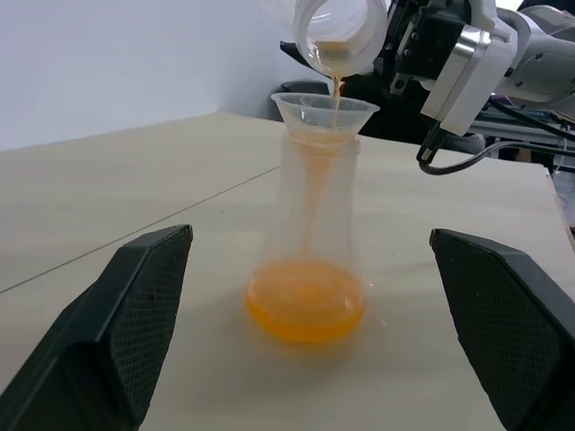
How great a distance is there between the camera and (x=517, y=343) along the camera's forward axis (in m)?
0.066

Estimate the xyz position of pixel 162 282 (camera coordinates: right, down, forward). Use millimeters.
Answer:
(-28, 14, 78)

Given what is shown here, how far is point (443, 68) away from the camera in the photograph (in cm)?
18.3

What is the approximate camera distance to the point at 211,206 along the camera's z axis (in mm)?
402

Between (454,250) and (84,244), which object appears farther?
(84,244)

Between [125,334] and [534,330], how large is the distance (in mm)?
73

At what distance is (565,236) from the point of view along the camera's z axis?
388 millimetres

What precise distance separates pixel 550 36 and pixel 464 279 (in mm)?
238

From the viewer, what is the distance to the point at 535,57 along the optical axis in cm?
22.6

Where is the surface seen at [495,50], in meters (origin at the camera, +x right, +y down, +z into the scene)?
(0.102, -0.082, 0.172)

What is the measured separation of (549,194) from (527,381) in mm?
575

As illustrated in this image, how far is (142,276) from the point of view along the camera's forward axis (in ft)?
0.223

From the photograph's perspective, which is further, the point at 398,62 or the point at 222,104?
the point at 222,104

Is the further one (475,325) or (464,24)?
(464,24)

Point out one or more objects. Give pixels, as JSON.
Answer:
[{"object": "funnel", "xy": [323, 109]}, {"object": "bottle", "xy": [310, 225]}]

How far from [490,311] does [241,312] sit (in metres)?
0.191

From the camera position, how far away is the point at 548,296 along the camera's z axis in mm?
63

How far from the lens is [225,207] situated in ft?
1.318
